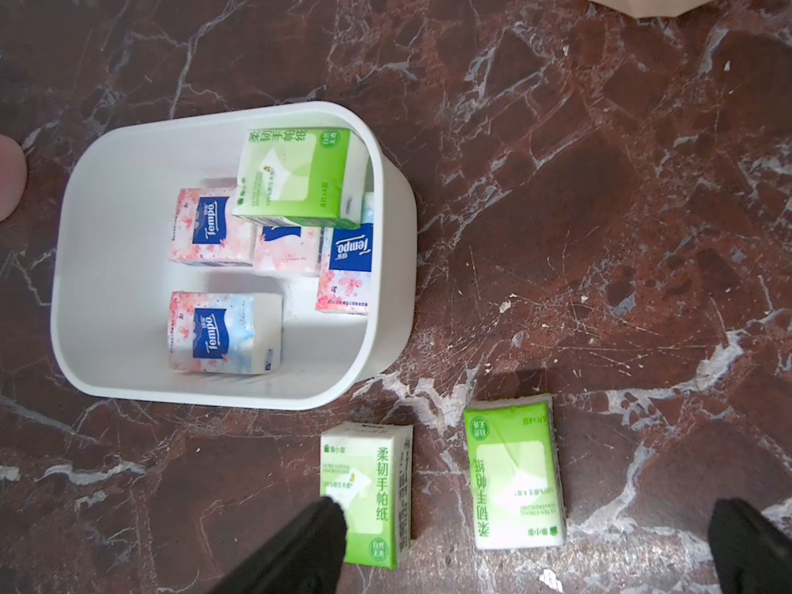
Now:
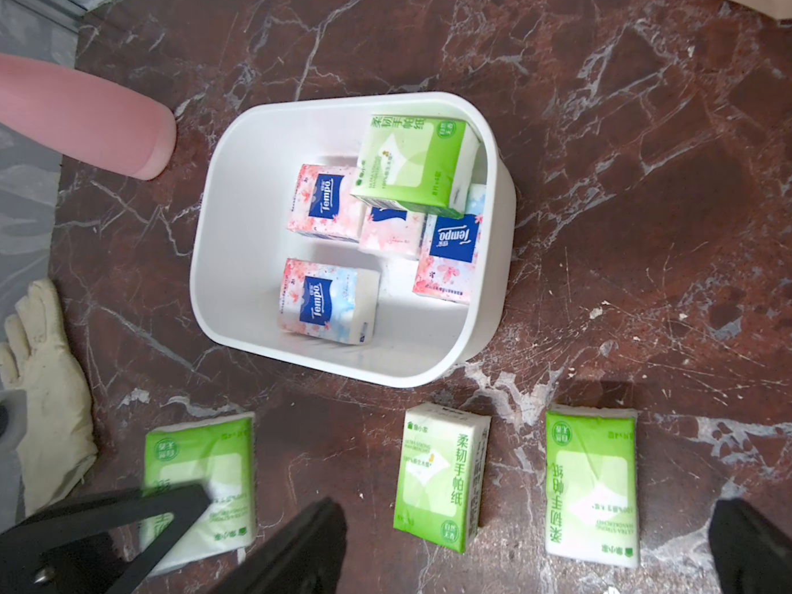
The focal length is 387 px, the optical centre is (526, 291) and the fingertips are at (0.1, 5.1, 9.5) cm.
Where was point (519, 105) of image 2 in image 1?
[411, 111]
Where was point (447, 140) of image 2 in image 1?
[331, 150]
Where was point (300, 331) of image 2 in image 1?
[195, 368]
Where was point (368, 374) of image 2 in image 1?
[268, 400]
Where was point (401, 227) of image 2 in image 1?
[296, 244]
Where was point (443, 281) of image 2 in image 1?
[346, 295]
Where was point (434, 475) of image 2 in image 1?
[356, 495]
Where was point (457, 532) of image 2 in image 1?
[386, 549]
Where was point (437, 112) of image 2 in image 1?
[318, 122]
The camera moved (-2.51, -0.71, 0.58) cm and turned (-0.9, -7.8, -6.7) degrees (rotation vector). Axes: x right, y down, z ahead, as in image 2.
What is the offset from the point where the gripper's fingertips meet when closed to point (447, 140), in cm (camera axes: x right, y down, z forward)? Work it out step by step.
Match in image 1: (331, 150)
Lens distortion: small
With the camera's turn undone = (331, 150) rotated by (0.9, 7.8, 6.7) degrees = (409, 133)
Disparity in x = 409 - 447 = -38 px
Pixels from centre = 409 - 526 = -117 px
Depth = (focal length * move right - pixels from centre * move ahead) / disparity = (387 * (-2.51) - (-117) * 0.58) / (-38) = (-971.37 - (-67.86)) / (-38) = -903.51 / (-38) = 23.8 cm
Right of the camera ≈ -4.8 cm
Down from the camera ≈ -8.7 cm
From the fingertips = (right, down, depth) - fingertips = (-4.8, -8.7, 23.8) - (0.1, 5.1, 9.5) = (-4.9, -13.8, 14.3) cm
Is that point where the fingertips would close? no
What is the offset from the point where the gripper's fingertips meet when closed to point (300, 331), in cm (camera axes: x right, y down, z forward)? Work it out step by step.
Match in image 1: (195, 368)
Lens distortion: small
With the camera's turn undone = (195, 368) rotated by (0.9, 7.8, 6.7) degrees = (272, 322)
Disparity in x = 272 - 300 = -28 px
Pixels from centre = 272 - 526 = -254 px
Depth = (focal length * move right - pixels from centre * move ahead) / disparity = (387 * (-2.51) - (-254) * 0.58) / (-28) = (-971.37 - (-147.32)) / (-28) = -824.05 / (-28) = 29.4 cm
Right of the camera ≈ -17.2 cm
Down from the camera ≈ 2.8 cm
From the fingertips = (right, down, depth) - fingertips = (-17.2, 2.8, 29.4) - (0.1, 5.1, 9.5) = (-17.3, -2.3, 19.9) cm
Is that point where the fingertips would close? no
